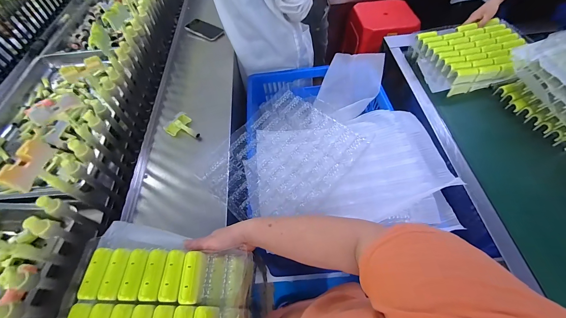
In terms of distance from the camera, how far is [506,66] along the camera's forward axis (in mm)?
786

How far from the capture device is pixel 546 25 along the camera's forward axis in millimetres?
1193

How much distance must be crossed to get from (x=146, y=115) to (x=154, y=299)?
0.551m

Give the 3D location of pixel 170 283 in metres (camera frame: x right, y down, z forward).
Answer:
(-0.179, 0.199, 0.391)

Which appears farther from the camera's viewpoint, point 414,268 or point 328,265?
point 328,265

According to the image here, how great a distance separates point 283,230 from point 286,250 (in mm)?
33

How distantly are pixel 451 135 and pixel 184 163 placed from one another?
78.2 cm

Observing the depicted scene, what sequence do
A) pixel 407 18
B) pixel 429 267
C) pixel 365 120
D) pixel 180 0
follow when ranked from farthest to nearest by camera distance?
1. pixel 407 18
2. pixel 180 0
3. pixel 365 120
4. pixel 429 267

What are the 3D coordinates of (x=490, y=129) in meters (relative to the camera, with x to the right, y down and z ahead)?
(0.646, -0.091, 0.767)

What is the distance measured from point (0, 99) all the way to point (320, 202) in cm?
115.1

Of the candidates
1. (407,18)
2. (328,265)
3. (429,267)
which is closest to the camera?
(429,267)

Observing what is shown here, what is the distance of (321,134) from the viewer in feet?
1.987

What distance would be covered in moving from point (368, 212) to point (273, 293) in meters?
0.907

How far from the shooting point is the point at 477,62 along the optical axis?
812 mm

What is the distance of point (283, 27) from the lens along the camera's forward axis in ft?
2.692

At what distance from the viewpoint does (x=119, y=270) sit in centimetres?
40.3

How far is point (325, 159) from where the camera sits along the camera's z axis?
576 mm

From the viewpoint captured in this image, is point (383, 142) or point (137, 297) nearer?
point (137, 297)

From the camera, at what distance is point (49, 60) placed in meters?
0.908

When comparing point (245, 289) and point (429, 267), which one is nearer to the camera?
point (429, 267)

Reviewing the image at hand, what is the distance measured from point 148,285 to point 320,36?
50.40 inches

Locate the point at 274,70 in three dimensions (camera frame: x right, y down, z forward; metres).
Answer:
(-0.031, -0.333, 0.924)

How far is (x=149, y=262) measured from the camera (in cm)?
40.8
